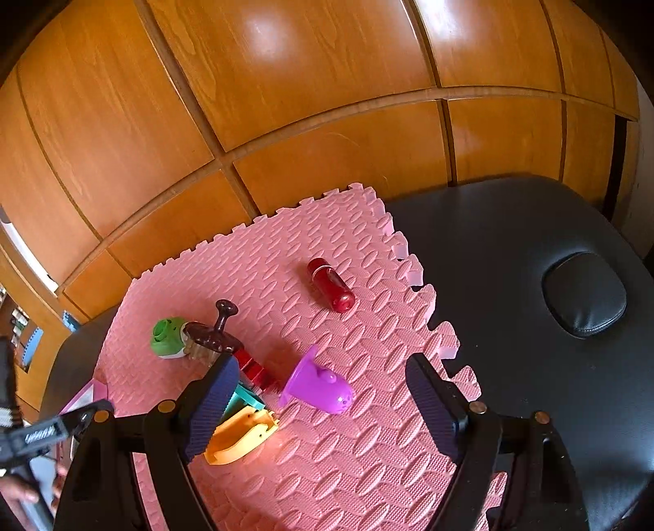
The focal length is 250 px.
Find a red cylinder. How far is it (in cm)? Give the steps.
Pixel: (331, 286)
Opposite edges: (320, 293), (340, 277)
Span in the image = √((340 − 320)² + (293 − 277)²) = 26 px
Physical span ≈ 2.5 cm
Depth = focal length × physical span / span in the image = 250 × 2.5 / 26 = 24.0 cm
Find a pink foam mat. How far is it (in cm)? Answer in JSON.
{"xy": [368, 449], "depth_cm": 15.4}
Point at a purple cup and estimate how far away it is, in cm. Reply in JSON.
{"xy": [321, 386], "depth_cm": 16.9}
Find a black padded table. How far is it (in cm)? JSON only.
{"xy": [531, 286], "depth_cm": 19.2}
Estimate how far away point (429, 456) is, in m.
0.13
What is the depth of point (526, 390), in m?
0.14
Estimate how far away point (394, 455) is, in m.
0.14
